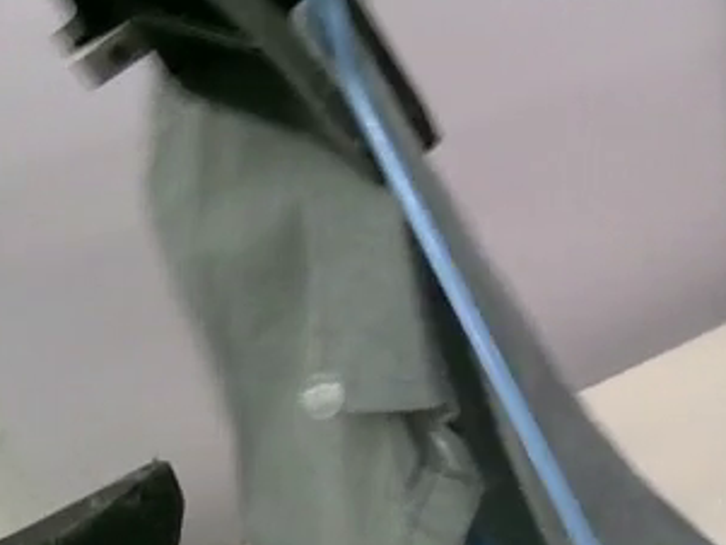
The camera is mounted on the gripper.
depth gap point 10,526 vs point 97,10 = 25 cm.
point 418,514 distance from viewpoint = 24 cm.
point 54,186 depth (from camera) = 78 cm.
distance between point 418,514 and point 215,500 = 67 cm.
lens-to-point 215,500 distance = 87 cm.
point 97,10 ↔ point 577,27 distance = 71 cm.
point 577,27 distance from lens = 88 cm.
